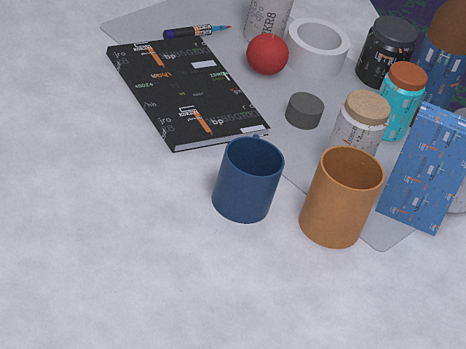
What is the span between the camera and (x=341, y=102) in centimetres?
162.7

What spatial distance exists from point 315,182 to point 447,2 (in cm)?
37.8

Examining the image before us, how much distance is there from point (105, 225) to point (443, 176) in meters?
0.46

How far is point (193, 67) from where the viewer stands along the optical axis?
62.28 inches

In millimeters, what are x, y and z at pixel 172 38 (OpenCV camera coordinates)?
(-96, -216, 1628)

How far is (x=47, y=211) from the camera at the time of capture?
4.294 ft

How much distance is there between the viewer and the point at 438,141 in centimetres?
134.6

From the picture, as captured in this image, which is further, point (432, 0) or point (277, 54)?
point (432, 0)

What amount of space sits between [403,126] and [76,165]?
1.661 feet

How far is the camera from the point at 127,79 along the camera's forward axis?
1.53 metres

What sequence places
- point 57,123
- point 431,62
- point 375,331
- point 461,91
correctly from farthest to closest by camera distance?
1. point 461,91
2. point 431,62
3. point 57,123
4. point 375,331

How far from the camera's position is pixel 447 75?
154.9 centimetres

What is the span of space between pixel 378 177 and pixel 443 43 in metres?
0.28

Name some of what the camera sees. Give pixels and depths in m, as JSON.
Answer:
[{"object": "marker", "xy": [193, 30], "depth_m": 1.655}]

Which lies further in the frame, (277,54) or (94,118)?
(277,54)

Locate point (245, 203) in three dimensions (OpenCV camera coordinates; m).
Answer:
(0.017, 0.039, 1.350)

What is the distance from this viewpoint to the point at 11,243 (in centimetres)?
125.6

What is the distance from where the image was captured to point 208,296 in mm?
1264
